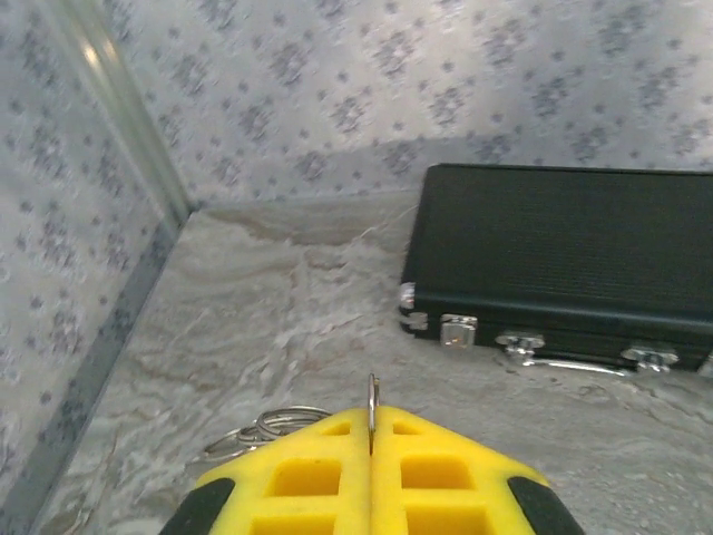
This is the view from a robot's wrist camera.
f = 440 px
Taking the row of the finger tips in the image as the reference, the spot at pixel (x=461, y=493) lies below it.
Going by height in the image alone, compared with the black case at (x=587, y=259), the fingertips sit lower.
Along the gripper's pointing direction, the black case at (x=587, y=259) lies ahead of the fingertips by 26.0 cm.
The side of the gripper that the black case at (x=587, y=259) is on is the right.
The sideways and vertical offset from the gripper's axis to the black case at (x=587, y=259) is 18.2 cm to the right and 7.6 cm down.
